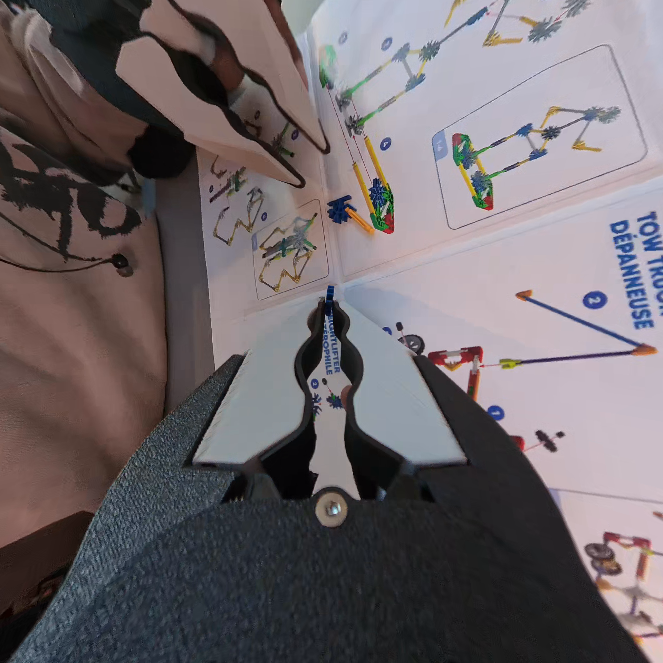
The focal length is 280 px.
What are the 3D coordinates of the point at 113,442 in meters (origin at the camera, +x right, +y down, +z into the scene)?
(-0.197, 0.101, 0.252)

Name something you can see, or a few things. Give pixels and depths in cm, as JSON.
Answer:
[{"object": "yellow rod", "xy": [349, 213], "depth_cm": 17.0}]

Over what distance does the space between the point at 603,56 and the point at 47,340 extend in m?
0.372

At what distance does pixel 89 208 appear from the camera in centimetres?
25.9

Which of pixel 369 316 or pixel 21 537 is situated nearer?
pixel 369 316

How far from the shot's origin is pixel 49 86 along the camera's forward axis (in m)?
0.256

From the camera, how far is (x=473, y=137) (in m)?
0.133

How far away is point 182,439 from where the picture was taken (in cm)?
6.9

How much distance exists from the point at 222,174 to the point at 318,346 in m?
0.214

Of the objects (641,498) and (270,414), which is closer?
(270,414)

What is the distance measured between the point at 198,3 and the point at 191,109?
3.8 centimetres

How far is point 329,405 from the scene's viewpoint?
0.590ft

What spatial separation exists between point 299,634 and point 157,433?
0.053 m

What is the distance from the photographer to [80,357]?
0.784ft

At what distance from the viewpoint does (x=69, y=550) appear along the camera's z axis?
0.230m

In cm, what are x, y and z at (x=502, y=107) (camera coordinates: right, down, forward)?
(7.8, -10.2, 12.6)

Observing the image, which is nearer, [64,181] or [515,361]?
[515,361]

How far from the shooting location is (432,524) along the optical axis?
50 mm
